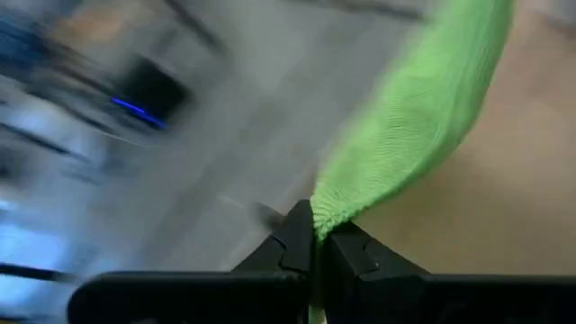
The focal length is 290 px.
Work out whether pixel [452, 118] or pixel [515, 133] is the more distant one. Tell me briefly.
Answer:
Pixel [515, 133], by depth.
Please estimate how far pixel [274, 265] lies from pixel [452, 118]. (Unit: centimetres) Answer in a sentence.
Answer:
The distance is about 10.4 centimeters.
How far is pixel [409, 157] from where the picture was taken, in centimetres? Answer in a sentence.
Answer:
The camera is 11.8 centimeters from pixel [409, 157].
Depth reading at pixel [525, 86], in centimetres? Tell me briefly.
Answer:
38.4 centimeters, roughly.
What's the camera depth reading for pixel [274, 265], in centimetres? Tell me briefly.
Answer:
Roughly 6.1 centimeters.
Could you estimate how far pixel [348, 260] is from the camera, in centimetres? Tell me briefly.
Answer:
6.5 centimeters, roughly.
